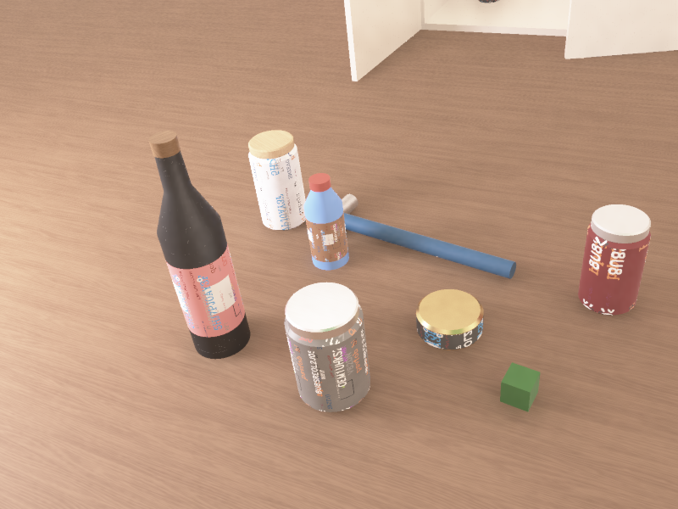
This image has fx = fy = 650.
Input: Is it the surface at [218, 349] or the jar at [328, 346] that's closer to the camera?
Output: the jar at [328, 346]
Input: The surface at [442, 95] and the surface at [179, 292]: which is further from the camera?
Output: the surface at [442, 95]
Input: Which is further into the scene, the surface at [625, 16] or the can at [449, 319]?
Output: the surface at [625, 16]
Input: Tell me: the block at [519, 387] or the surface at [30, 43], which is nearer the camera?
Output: the block at [519, 387]
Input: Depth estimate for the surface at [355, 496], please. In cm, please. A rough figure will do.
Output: 67 centimeters
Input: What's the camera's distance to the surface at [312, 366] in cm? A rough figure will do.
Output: 71 centimeters
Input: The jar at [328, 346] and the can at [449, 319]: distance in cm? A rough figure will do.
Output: 19 centimeters
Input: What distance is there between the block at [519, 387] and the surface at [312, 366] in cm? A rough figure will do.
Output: 23 centimeters
